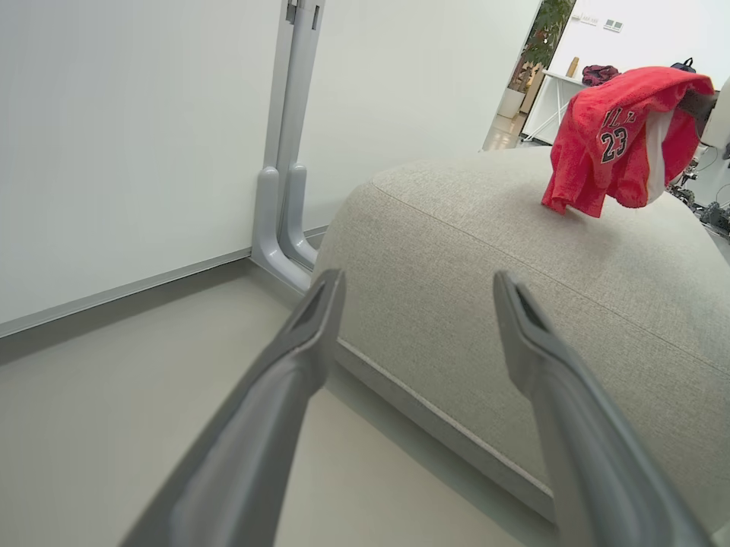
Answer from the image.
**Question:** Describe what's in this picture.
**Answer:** A two-fingered gripper points at a large light grey upholstered seat with a red number 23 garment draped on it, next to white panels on grey metal stands.

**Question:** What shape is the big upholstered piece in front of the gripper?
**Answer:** It's a bulky, rounded form with curved edges and a domed top.

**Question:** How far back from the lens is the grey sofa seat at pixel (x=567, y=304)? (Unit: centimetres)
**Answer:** 34.9 cm.

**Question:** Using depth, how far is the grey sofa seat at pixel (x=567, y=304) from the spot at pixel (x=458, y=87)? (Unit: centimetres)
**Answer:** 88.9 cm.

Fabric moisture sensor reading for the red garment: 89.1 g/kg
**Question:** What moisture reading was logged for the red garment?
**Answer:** The red garment's moisture reading is 89.1 g/kg.

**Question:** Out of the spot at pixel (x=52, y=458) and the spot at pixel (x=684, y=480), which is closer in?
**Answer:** The spot at pixel (x=684, y=480).

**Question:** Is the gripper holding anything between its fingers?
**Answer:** No, it's empty.

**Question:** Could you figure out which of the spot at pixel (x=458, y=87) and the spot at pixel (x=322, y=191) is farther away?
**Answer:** The spot at pixel (x=458, y=87).

